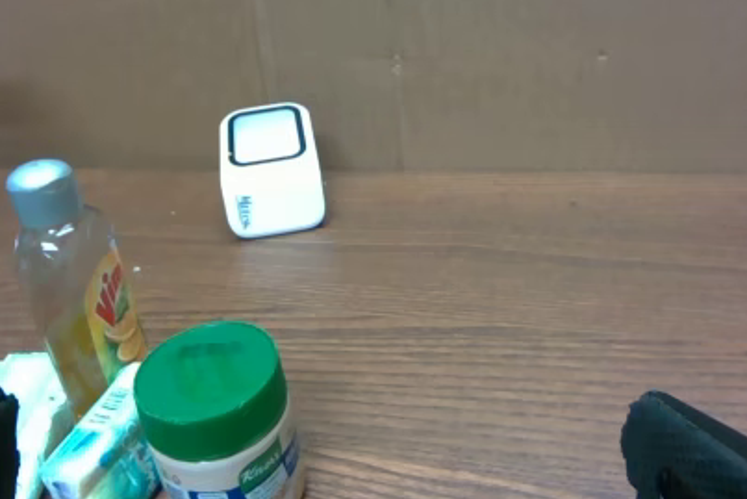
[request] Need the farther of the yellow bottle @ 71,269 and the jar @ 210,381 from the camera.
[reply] The yellow bottle
